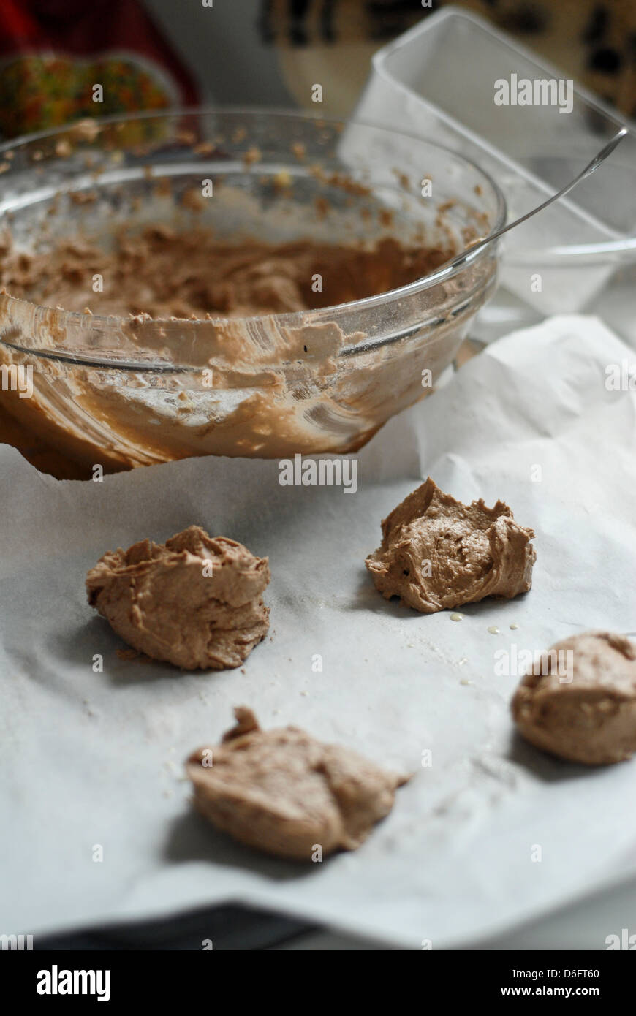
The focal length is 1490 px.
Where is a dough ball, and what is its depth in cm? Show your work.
Pixel: (289, 789)
Opposite edges: (186, 767), (389, 810)
Apparent size = √((389 − 186)² + (810 − 767)²) = 208 px
Physical size ≈ 5.2 cm
Distance from the camera = focal length × physical size / apparent size = 1490 × 5.2 / 208 = 37.2 cm
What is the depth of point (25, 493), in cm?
46.9
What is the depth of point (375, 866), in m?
0.366
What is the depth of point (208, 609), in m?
0.433
